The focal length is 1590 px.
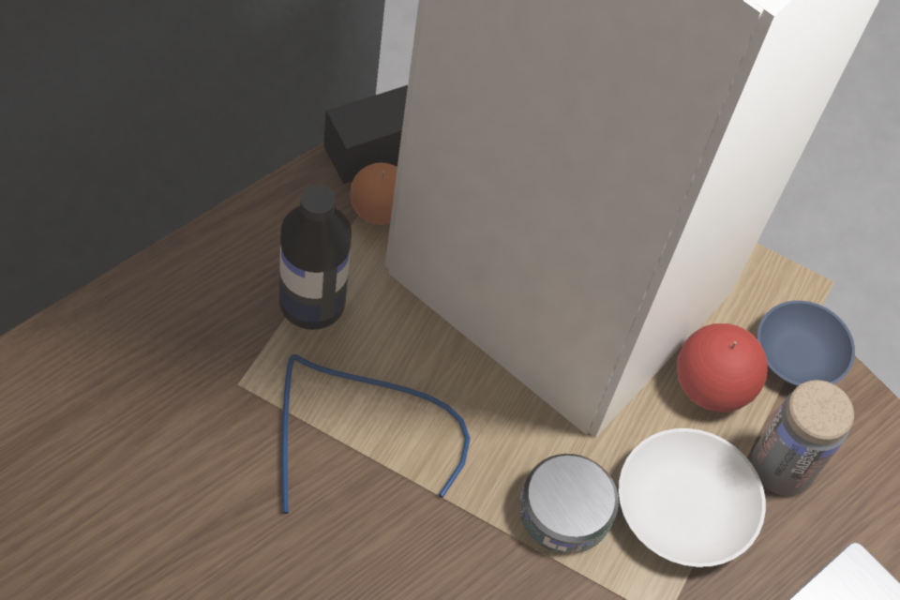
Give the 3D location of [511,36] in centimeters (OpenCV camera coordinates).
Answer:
(4.4, -19.1, 114.6)

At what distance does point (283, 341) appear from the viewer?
148.6cm

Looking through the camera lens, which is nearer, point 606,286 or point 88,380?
point 606,286

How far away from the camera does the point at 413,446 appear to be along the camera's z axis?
144.6cm

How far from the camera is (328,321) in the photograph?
1.490 metres

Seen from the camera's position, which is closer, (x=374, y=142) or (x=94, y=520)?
(x=94, y=520)

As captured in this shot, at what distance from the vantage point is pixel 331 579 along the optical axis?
1376 mm

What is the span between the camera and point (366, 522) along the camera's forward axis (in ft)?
4.613

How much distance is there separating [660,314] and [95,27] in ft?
2.182

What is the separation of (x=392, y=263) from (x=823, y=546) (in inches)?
18.78

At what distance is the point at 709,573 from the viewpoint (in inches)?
55.71

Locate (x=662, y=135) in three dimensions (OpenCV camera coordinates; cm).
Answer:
(14.7, -11.4, 110.0)

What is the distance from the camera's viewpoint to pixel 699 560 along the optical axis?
55.06 inches

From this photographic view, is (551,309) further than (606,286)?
Yes

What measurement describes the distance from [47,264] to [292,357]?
1.695 ft

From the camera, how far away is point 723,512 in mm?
1440

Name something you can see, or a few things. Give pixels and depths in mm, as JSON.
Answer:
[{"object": "block", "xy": [365, 132], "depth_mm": 1541}]

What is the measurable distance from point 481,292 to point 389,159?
22.0cm
